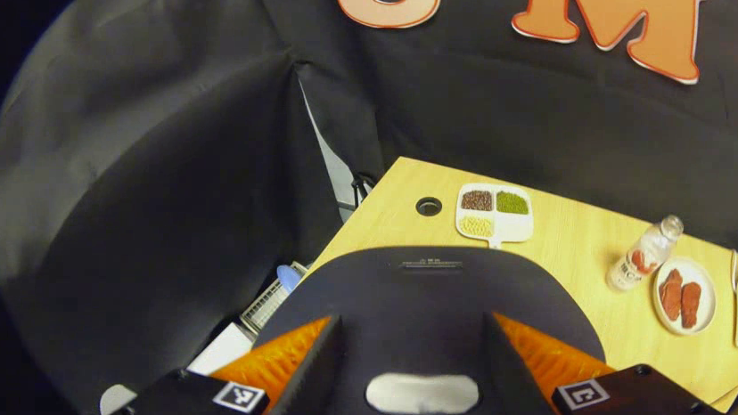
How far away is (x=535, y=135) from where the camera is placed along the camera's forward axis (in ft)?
1.741

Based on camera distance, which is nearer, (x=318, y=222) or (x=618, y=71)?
(x=618, y=71)

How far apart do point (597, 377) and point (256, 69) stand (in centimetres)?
93.7

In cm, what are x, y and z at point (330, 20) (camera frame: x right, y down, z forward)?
(-12.7, -57.8, 61.8)

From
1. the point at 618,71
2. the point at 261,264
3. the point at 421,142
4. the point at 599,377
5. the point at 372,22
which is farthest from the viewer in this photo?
the point at 261,264

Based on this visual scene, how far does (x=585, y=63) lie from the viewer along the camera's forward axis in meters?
0.337

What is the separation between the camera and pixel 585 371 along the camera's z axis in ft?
0.217

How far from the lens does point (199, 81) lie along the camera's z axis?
0.591 m

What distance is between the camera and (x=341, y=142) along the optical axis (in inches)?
40.17

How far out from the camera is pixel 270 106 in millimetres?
809

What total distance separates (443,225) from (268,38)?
0.796 metres

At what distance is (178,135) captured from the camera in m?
0.603

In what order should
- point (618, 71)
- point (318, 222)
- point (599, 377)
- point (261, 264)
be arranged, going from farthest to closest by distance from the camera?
point (318, 222) → point (261, 264) → point (618, 71) → point (599, 377)

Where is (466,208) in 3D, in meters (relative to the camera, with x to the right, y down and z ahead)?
(0.206, 0.003, 0.580)

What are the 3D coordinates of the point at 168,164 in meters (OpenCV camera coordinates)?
(-0.532, -0.126, 0.605)

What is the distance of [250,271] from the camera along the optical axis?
95.1 centimetres

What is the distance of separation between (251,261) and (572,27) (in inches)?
45.26

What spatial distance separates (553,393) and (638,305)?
53.9 cm

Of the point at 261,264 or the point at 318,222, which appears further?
the point at 318,222

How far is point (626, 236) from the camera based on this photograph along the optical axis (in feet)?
1.479

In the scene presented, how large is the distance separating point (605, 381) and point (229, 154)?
89.5 cm

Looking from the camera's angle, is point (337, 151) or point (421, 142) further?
point (337, 151)

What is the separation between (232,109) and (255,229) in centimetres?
45.7
